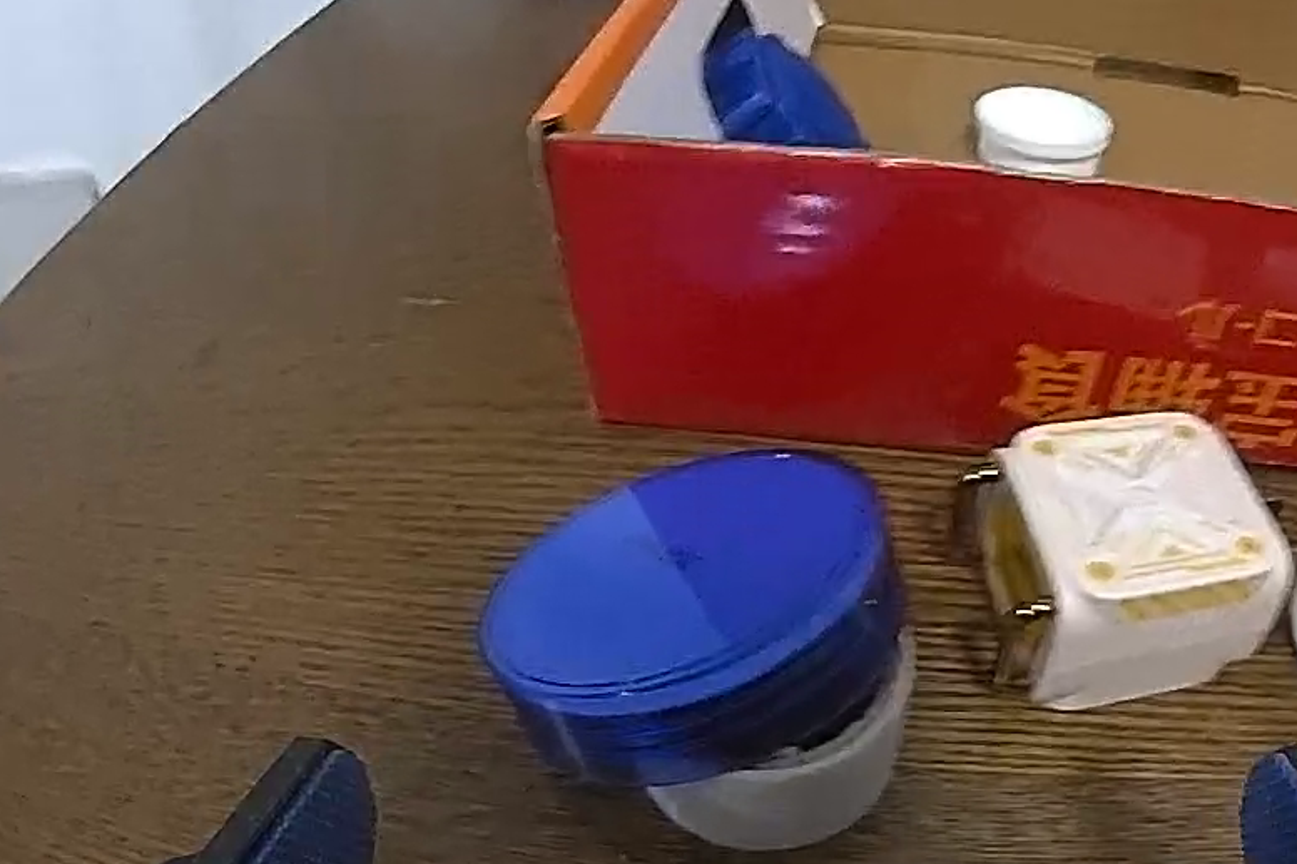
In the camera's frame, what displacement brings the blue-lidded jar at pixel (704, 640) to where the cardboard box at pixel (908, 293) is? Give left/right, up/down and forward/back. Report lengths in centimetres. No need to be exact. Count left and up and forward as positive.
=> (-3, +5, +5)
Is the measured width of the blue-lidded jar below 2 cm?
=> no
